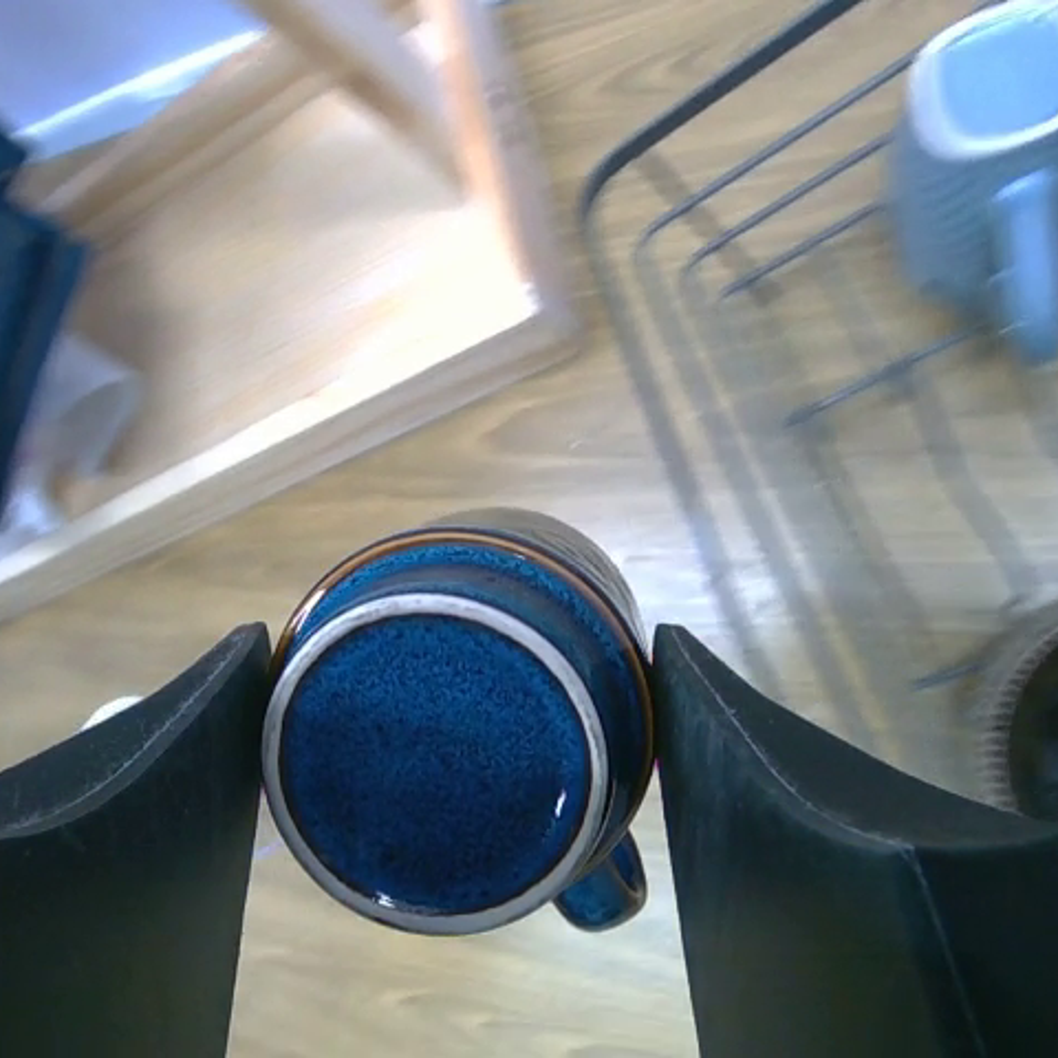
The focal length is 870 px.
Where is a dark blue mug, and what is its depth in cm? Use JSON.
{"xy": [452, 761], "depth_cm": 12.0}
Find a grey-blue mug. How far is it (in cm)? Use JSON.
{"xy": [992, 133], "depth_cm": 23.2}
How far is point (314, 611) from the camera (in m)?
0.13
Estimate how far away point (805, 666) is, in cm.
34.8
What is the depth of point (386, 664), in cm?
12.0
